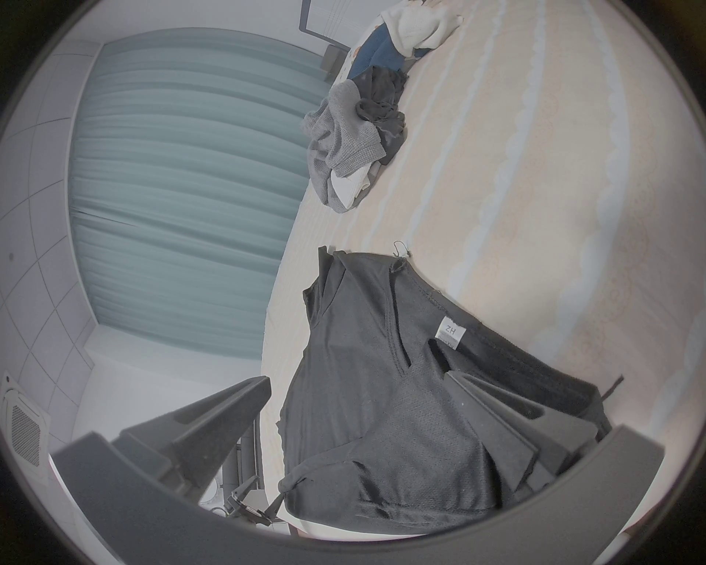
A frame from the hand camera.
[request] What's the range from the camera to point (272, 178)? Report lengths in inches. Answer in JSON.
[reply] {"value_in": 50.4}
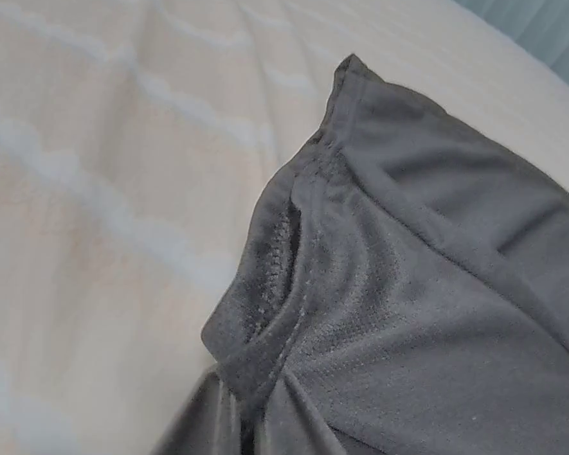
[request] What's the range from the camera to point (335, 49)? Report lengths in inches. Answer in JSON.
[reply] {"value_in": 10.7}
